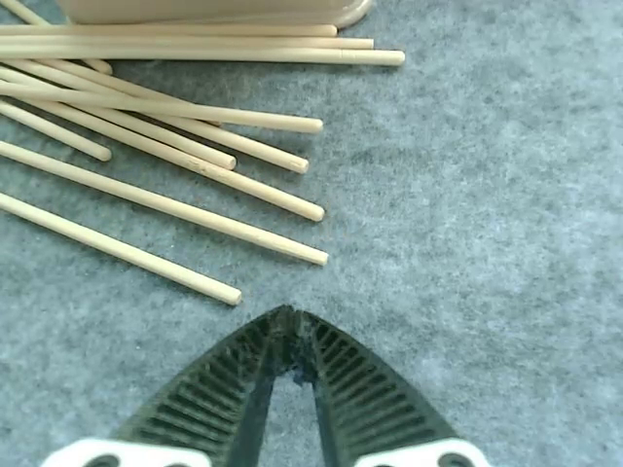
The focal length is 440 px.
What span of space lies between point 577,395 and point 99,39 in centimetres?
22.6

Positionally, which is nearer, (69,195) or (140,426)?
(140,426)

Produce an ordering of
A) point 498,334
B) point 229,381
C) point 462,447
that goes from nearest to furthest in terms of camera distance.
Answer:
point 462,447 < point 229,381 < point 498,334

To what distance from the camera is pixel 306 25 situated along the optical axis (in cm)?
18.6

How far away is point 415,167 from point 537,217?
46 mm

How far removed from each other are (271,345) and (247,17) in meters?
0.143

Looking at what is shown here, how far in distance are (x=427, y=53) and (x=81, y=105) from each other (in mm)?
146

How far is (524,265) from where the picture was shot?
5.82 inches

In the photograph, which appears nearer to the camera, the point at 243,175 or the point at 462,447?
the point at 462,447

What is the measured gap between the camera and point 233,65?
19.1cm

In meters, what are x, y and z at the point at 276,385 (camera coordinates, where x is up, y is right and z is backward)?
(-0.050, -0.015, -0.144)

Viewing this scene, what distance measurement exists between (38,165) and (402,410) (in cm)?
17.5

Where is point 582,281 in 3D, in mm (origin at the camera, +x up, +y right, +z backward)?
(-16, 85, -144)

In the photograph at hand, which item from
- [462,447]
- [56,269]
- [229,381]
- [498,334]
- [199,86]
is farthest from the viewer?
[199,86]

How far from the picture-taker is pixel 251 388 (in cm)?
9.6

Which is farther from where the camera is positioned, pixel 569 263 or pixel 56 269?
pixel 56 269

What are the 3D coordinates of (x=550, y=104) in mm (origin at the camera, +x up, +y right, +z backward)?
(49, 86, -166)

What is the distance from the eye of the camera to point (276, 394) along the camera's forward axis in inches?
5.65

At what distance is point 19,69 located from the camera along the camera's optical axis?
0.197m

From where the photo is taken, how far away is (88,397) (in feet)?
0.496

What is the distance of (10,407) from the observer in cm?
15.3

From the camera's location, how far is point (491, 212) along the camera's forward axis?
0.155m

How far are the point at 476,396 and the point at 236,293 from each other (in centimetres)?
8.6
